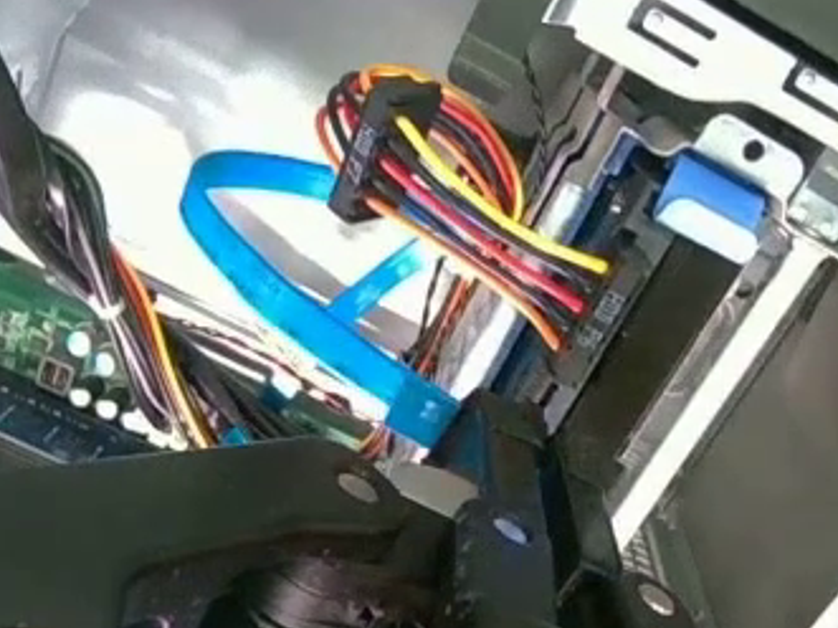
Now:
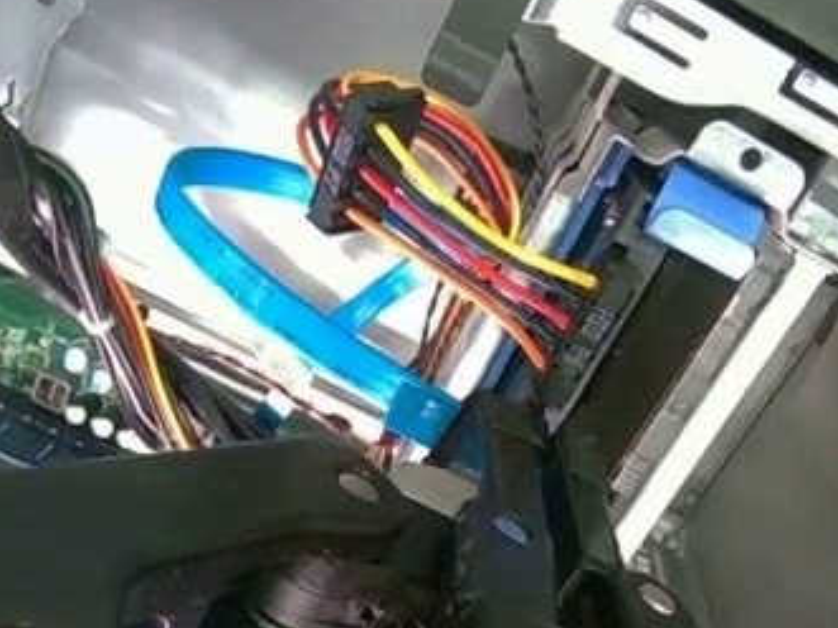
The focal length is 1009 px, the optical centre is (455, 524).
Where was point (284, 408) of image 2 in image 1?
[289, 389]
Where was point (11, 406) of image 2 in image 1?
[15, 390]
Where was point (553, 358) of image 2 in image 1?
[566, 339]
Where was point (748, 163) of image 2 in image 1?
[750, 154]
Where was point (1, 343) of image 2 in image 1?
[4, 327]
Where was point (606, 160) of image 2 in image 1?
[613, 151]
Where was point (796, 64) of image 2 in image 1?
[797, 63]
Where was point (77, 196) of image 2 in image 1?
[86, 182]
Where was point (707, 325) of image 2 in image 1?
[710, 306]
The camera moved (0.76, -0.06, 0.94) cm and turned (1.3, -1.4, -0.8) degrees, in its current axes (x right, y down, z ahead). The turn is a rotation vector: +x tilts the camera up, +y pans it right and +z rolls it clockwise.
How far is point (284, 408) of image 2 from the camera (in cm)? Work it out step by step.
Match in image 1: (289, 389)
Lens distortion: small
With the camera's turn undone = (289, 389) rotated by (-1.3, 1.4, 0.8) degrees = (316, 411)
Disparity in x = 316 − 284 = 32 px
Pixels from centre = 316 − 455 = -139 px
Depth = (focal length × move right − pixels from centre × move ahead) / disparity = (1009 × 0.76 − (-139) × 0.94) / 32 = (766.84 − (-130.66)) / 32 = 897.5 / 32 = 28.0 cm
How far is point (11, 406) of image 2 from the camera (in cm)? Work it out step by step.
Match in image 1: (15, 390)
Lens distortion: small
With the camera's turn undone = (15, 390) rotated by (-1.3, 1.4, 0.8) degrees = (47, 409)
Disparity in x = 47 − 11 = 36 px
Pixels from centre = 47 − 455 = -408 px
Depth = (focal length × move right − pixels from centre × move ahead) / disparity = (1009 × 0.76 − (-408) × 0.94) / 36 = (766.84 − (-383.52)) / 36 = 1150.36 / 36 = 32.0 cm
